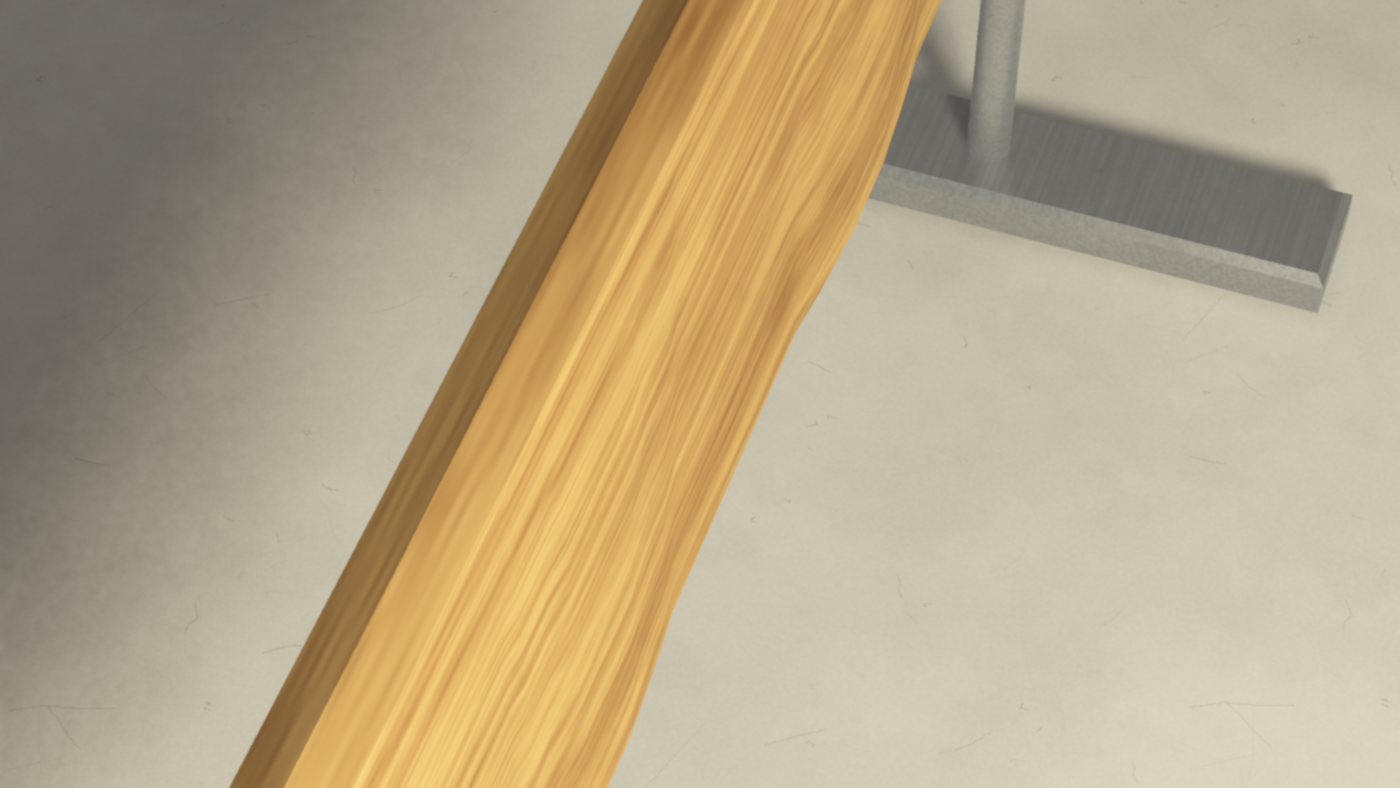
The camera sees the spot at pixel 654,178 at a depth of forty-eight centimetres.
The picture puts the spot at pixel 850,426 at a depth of seventy-seven centimetres.
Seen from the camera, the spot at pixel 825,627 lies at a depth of seventy-three centimetres.
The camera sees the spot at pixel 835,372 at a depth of seventy-eight centimetres.
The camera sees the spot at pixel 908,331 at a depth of seventy-eight centimetres.
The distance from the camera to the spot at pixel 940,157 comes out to eighty centimetres.
